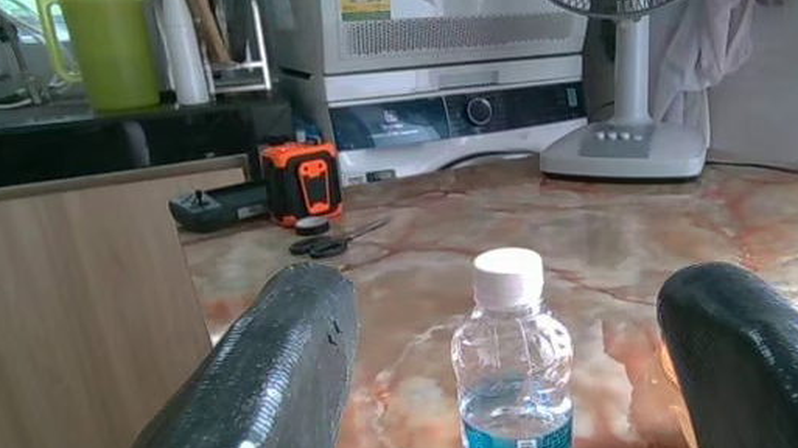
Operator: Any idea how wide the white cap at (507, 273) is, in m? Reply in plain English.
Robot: Measured across, the white cap at (507, 273) comes to 0.03 metres.
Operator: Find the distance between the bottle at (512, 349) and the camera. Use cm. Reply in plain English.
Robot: The bottle at (512, 349) lies at roughly 26 centimetres from the camera.
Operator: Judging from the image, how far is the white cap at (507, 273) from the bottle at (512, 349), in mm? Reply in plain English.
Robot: A string stretched from the white cap at (507, 273) to the bottle at (512, 349) would measure 33 millimetres.
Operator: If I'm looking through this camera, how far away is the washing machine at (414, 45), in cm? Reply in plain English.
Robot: The distance between the lens and the washing machine at (414, 45) is 111 centimetres.
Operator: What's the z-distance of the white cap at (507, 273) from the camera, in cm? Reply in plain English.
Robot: Looking through the camera, the white cap at (507, 273) is about 25 centimetres away.
